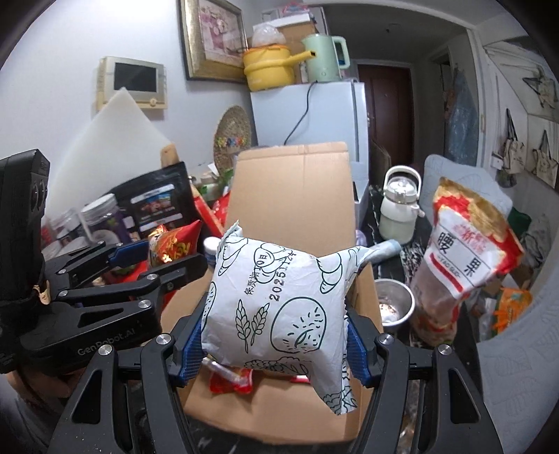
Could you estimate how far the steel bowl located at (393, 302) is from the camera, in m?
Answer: 0.334 m
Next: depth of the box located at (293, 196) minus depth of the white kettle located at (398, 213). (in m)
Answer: -0.073 m
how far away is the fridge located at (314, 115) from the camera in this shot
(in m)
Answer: 0.804 m
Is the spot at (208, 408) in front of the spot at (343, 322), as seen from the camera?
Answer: no
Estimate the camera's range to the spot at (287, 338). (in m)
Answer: 0.086 m
